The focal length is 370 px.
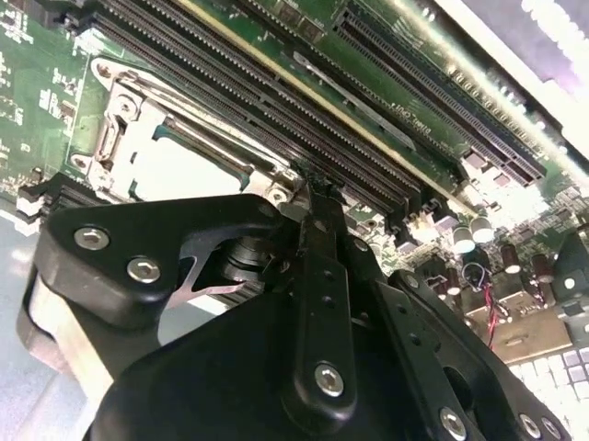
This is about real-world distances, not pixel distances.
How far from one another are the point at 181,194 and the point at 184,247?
3.33 inches

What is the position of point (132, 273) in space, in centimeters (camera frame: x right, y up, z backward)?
(-3.0, -1.0, -6.8)

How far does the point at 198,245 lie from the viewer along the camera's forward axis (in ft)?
0.298

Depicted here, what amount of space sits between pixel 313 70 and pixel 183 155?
0.069 m

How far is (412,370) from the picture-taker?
0.072m

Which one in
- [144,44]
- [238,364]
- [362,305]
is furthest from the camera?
[144,44]

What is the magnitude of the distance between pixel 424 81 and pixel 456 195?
0.128ft

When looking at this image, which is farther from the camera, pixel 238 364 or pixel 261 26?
pixel 261 26

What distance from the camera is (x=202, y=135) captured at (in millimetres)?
145

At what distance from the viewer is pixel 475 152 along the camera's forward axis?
5.23 inches

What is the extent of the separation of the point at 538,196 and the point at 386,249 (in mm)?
68

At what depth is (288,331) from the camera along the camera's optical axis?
0.074 m

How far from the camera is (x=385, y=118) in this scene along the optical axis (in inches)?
5.10

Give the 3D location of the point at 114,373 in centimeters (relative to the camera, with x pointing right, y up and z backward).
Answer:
(-3.0, -2.6, -6.0)

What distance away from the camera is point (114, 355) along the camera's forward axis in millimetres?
63

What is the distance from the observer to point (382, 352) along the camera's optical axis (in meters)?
0.082

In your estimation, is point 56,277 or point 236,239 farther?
point 236,239

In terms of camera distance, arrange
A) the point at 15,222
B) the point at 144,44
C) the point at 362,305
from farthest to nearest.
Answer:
1. the point at 15,222
2. the point at 144,44
3. the point at 362,305

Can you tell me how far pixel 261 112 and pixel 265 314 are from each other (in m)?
0.082

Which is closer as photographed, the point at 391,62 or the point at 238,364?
the point at 238,364

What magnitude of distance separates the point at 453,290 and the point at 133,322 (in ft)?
0.498

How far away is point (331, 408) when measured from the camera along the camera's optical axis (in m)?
0.058

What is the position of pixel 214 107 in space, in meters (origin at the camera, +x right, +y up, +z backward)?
(-0.029, 0.042, -0.136)
